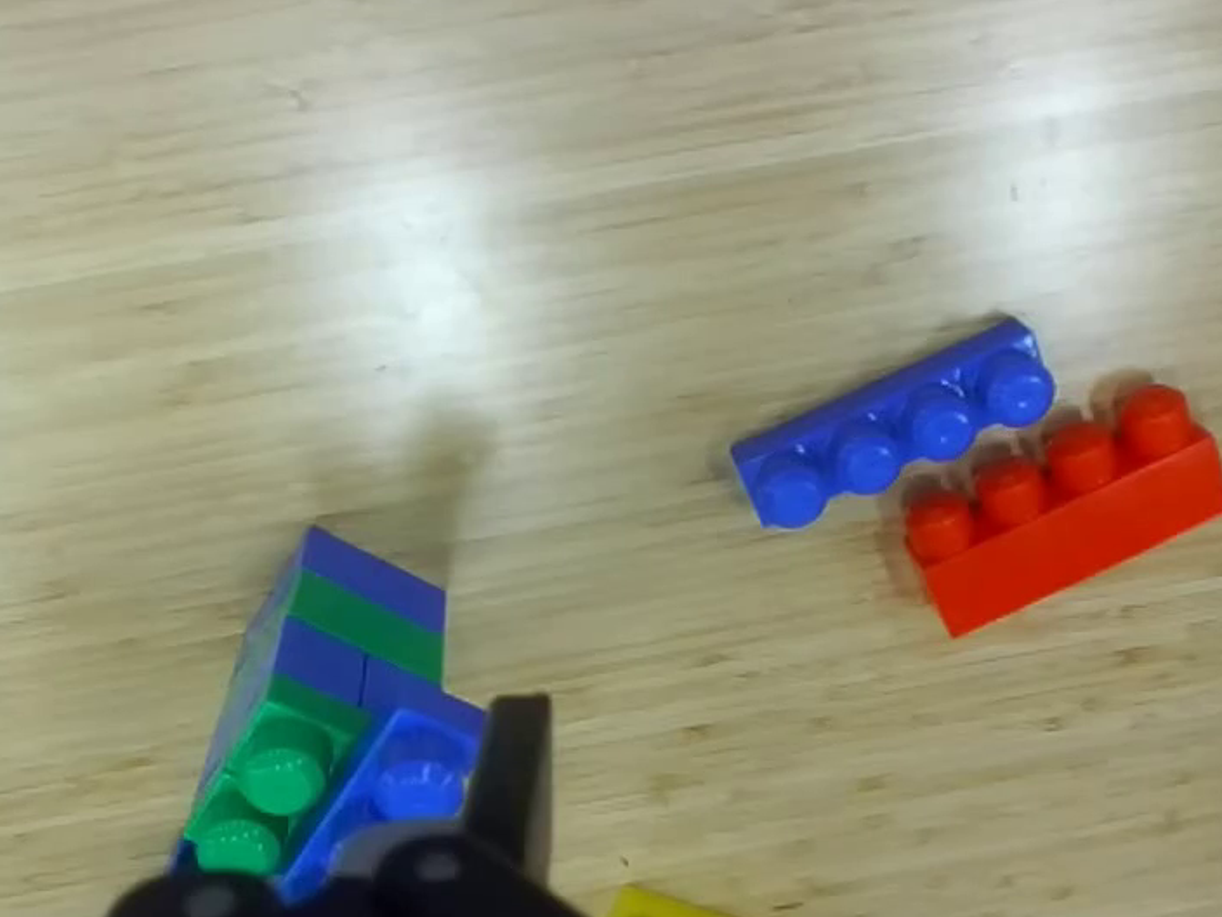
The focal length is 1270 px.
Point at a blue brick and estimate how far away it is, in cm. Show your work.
Position in the image: (912, 419)
Endpoints: (748, 495), (1041, 361)
Size in the image = √((1041 − 748)² + (495 − 361)²) = 322 px
Physical size ≈ 12.3 cm
Depth = focal length × physical size / size in the image = 1270 × 12.3 / 322 = 48.5 cm
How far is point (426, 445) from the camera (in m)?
0.505
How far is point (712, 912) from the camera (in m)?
0.642
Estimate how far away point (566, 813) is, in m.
0.603
